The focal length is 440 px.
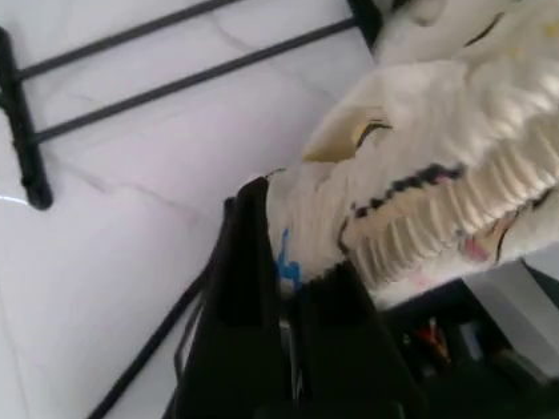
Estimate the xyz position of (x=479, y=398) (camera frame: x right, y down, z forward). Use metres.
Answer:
(0.145, 0.138, 0.333)

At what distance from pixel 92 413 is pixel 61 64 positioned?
66.7 centimetres

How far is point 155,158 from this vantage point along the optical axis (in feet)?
2.64

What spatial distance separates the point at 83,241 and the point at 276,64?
501mm

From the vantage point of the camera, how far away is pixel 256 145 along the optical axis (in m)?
0.82

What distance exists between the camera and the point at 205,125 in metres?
0.82

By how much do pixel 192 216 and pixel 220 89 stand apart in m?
0.26

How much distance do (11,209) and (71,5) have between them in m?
0.44

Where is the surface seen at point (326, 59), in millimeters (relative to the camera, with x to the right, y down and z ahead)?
(91, -295, 856)

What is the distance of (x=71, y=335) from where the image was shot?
2.430 ft

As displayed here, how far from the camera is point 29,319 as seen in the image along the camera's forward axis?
2.435ft

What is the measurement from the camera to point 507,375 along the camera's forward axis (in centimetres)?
34.8

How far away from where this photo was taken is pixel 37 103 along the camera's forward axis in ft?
2.68

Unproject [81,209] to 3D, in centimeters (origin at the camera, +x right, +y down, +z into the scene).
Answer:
(-37.0, 0.0, 78.1)

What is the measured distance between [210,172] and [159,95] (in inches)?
7.45

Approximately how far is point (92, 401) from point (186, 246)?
31.4 centimetres

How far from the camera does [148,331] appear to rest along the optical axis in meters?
0.75

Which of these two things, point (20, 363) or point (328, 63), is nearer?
point (20, 363)

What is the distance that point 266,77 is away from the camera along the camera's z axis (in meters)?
0.84
